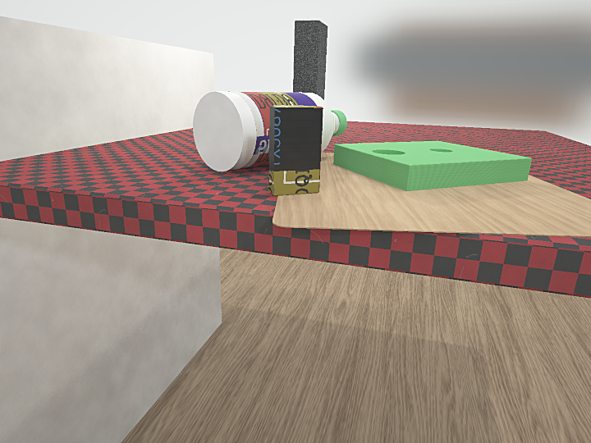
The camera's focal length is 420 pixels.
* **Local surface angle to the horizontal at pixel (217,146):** 90°
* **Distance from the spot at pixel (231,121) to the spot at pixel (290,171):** 0.087 m
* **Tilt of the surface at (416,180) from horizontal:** 90°
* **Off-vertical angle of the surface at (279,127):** 0°
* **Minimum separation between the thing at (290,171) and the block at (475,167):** 0.067 m
